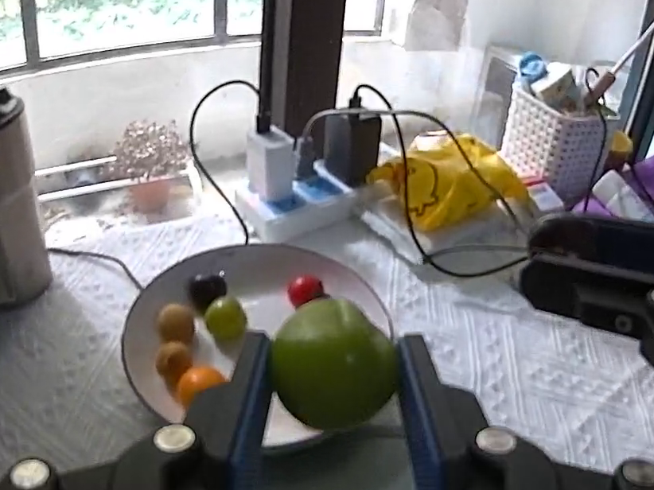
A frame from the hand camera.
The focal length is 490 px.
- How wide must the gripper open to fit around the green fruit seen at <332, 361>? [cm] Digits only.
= 3.0
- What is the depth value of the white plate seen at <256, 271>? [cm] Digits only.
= 37.3
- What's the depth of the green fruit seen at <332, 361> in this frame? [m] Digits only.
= 0.105
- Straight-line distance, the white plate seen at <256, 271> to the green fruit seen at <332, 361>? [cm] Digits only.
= 27.4
